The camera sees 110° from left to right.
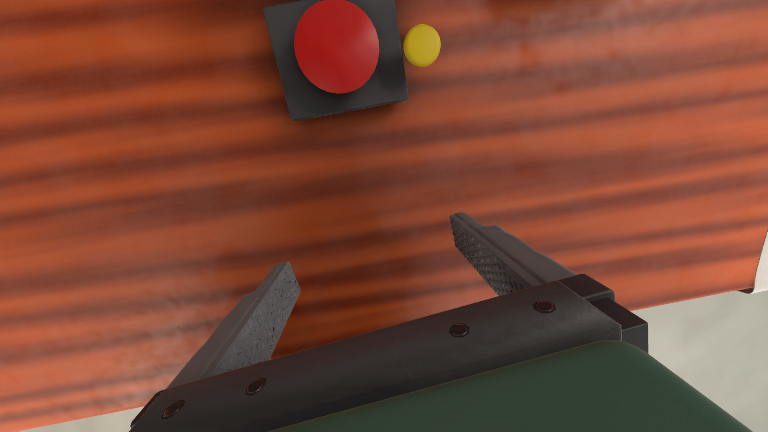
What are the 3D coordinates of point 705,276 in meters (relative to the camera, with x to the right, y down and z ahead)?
(0.408, 0.077, 0.343)

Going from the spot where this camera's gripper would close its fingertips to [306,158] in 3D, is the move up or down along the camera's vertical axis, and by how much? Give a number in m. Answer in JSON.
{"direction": "up", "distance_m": 0.085}

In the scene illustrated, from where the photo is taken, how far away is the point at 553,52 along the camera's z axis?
26.5 cm

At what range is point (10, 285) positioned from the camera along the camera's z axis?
0.291m

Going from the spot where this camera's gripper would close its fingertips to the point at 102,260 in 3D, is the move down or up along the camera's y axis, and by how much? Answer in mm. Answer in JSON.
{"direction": "down", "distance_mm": 22}

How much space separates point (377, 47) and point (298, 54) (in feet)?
0.209

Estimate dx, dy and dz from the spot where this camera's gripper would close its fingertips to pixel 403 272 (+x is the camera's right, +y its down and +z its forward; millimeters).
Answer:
(30, 40, 132)

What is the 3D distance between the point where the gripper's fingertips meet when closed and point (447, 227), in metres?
0.145

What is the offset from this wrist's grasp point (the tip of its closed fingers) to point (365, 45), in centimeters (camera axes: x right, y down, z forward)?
(-0.8, -16.2, 3.2)

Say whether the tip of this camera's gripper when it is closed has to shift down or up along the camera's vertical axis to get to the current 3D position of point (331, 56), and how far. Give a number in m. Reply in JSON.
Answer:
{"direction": "up", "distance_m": 0.152}

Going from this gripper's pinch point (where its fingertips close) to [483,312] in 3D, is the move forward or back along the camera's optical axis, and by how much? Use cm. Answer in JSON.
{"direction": "back", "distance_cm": 11.6}

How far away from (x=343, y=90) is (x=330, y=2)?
63 mm

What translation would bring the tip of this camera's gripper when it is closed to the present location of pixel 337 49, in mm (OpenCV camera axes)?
(-29, -157, 29)

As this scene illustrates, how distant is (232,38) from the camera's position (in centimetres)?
24.6

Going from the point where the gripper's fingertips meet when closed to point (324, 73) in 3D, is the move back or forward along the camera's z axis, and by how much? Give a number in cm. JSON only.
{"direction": "forward", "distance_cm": 3.5}

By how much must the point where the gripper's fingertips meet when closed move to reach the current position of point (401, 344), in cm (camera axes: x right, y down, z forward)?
(1.1, 0.5, -11.9)

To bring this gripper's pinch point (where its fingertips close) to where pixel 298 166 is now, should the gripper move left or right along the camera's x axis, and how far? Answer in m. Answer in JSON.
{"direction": "left", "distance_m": 0.081}

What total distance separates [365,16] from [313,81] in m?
0.064

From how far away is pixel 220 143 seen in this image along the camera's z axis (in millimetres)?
268

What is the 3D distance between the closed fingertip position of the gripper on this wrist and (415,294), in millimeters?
162
